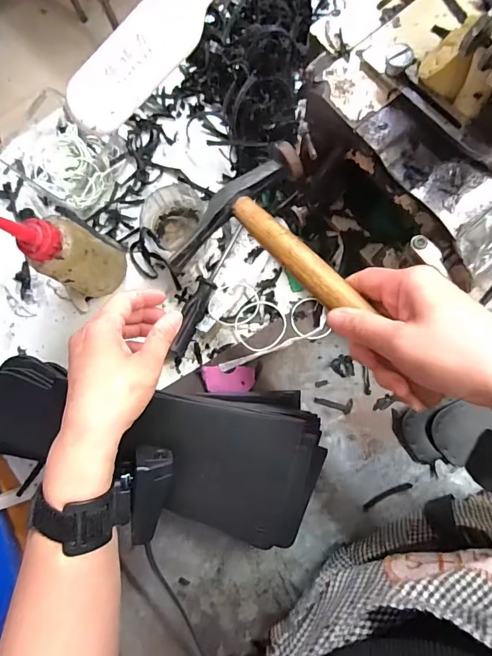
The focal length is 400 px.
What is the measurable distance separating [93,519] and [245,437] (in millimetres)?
131

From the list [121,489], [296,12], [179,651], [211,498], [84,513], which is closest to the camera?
[84,513]

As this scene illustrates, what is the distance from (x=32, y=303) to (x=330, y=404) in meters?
0.346

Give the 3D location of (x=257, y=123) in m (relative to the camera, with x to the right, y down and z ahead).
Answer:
(0.012, -0.226, 0.440)

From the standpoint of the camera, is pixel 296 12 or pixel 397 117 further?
pixel 296 12

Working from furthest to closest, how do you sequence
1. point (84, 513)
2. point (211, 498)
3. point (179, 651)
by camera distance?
point (179, 651), point (211, 498), point (84, 513)

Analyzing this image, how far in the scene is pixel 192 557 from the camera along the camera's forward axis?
0.400m

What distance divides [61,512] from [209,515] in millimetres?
127

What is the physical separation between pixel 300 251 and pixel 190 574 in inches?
13.08

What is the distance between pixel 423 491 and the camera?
0.396 metres

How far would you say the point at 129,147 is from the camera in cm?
45.8

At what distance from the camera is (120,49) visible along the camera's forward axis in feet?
0.586

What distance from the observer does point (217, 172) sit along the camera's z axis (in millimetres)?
461

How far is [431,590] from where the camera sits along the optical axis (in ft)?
0.720

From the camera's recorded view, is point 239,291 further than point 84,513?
Yes

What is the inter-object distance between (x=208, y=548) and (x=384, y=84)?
446 millimetres

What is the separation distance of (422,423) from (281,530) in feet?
0.586

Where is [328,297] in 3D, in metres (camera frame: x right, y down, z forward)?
(0.057, -0.021, 0.278)

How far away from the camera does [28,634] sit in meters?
0.258

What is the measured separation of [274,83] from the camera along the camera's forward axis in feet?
1.432

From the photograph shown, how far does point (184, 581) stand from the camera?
0.395 m

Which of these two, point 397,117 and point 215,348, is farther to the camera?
point 215,348

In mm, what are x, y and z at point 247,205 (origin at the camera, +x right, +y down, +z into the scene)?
(1, -100, 327)
